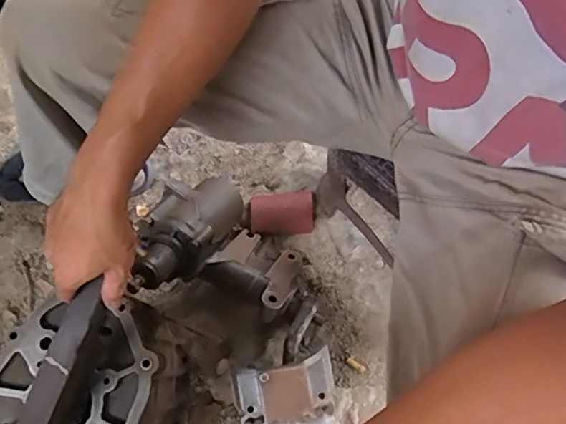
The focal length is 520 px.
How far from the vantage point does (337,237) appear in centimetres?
83.2

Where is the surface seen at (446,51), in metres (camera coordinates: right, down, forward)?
(0.111, -0.109, 0.352)

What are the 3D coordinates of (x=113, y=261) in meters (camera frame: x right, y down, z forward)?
(-0.141, 0.041, 0.434)

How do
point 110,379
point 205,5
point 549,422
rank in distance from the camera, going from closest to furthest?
point 549,422, point 205,5, point 110,379

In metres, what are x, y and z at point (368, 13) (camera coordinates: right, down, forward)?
(0.076, -0.175, 0.460)

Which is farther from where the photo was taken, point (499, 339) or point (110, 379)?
point (110, 379)

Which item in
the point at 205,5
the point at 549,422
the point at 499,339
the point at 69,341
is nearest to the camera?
the point at 549,422

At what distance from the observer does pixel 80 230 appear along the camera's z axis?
41.1 centimetres

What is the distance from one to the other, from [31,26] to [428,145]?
0.348m

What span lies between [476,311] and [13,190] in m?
0.718

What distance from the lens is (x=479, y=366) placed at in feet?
0.978

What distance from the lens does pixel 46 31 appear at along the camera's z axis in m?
0.431

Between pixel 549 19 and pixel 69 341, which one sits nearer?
pixel 549 19

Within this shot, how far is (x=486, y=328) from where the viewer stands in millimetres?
352

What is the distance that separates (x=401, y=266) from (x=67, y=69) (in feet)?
1.117

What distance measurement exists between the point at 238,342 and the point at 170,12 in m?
0.530

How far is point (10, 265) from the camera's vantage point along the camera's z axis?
831mm

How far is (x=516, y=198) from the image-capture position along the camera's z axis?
40.7 centimetres

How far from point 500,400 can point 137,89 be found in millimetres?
319

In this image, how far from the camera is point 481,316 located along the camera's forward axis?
1.191 feet

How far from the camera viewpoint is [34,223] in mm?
843

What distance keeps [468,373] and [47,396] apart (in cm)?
38.1
